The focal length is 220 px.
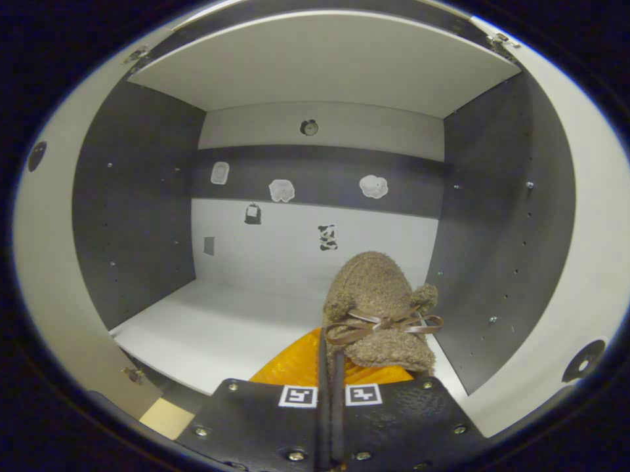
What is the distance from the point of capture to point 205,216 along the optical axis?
0.393m

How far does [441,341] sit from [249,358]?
0.902 ft

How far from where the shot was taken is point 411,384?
58 millimetres

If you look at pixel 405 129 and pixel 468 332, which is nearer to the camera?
pixel 468 332

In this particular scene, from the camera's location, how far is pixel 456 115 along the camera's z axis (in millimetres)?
243

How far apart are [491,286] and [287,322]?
0.965 feet

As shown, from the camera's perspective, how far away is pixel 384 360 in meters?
0.090

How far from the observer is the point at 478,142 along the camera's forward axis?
0.195 m

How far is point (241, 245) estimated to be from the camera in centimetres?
39.7

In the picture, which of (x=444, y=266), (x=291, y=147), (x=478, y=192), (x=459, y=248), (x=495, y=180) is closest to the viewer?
(x=495, y=180)

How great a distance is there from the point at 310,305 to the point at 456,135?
0.433m

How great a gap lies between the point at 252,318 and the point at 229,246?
6.75 inches

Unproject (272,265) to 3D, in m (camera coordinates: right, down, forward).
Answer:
(-0.083, 0.065, 0.396)

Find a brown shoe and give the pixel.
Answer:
(382, 308)

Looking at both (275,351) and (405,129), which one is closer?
(275,351)

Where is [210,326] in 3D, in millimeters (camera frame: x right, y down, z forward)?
(-161, 154, 266)

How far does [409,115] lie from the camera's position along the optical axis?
309 mm

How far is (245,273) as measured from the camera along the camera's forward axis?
40.7 cm
